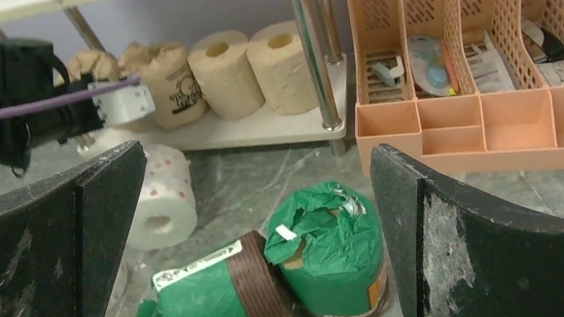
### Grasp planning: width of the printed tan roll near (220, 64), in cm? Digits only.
9.2

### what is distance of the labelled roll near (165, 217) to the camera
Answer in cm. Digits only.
55.3

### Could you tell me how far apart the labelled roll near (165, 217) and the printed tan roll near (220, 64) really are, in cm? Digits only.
24.1

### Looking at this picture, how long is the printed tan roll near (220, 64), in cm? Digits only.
15.0

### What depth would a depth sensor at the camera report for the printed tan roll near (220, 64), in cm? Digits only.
59.5

